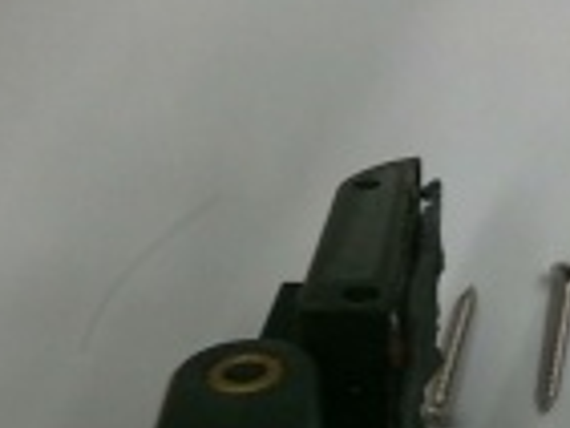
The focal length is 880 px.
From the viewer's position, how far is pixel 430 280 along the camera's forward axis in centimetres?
10.7

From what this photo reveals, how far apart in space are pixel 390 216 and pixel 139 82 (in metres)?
0.09

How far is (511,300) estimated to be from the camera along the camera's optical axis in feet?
0.47

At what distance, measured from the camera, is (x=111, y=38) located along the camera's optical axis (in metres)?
0.18

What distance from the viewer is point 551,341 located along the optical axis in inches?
5.53

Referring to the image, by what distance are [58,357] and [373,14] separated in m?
0.09

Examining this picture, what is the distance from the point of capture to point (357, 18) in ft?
0.57

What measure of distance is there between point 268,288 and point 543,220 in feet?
0.16

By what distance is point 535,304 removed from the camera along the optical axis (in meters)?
0.14

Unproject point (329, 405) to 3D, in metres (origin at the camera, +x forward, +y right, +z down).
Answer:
(0.079, 0.004, 0.017)

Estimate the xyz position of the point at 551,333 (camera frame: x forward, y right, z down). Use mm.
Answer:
(141, 44, 20)

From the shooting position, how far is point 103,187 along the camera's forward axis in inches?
6.43

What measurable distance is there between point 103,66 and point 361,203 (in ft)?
0.30

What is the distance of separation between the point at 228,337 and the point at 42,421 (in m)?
0.03

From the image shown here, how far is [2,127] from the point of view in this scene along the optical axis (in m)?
0.17

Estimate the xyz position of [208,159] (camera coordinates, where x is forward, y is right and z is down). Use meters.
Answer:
(0.164, -0.013, -0.010)

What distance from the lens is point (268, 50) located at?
6.82 inches
